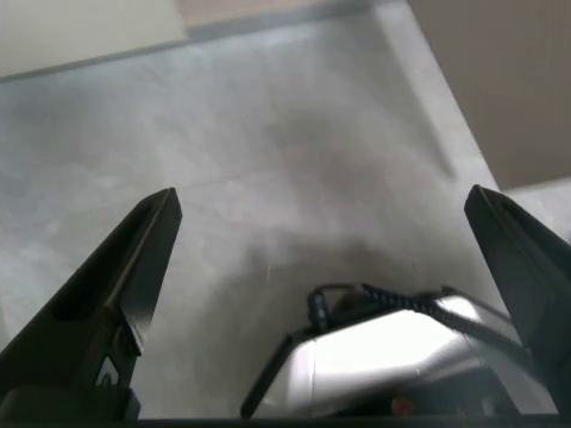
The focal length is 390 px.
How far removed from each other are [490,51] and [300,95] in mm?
336

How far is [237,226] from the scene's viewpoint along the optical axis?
0.727 metres

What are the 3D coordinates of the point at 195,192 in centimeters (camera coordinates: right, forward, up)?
(-16.5, 72.3, 4.1)

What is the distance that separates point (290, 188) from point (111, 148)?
1.101 ft

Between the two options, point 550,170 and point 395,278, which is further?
point 395,278

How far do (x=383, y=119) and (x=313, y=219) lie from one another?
0.794ft

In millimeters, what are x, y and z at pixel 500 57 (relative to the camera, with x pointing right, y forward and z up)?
(297, 527, 217)

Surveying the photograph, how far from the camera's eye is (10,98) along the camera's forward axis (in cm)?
70.3

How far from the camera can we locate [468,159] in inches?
30.41

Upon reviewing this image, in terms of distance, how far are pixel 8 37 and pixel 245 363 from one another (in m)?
0.630

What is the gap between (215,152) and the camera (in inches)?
28.75

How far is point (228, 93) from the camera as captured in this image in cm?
73.9

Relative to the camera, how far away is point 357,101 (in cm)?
75.9

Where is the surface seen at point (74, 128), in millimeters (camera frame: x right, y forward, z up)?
(-381, 710, 154)

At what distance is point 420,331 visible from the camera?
478mm

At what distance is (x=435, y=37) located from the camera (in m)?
0.634

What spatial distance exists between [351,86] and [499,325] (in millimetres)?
499

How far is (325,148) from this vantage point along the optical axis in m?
0.749

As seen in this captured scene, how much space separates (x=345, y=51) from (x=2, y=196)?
0.683 meters

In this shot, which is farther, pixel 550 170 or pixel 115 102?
pixel 115 102
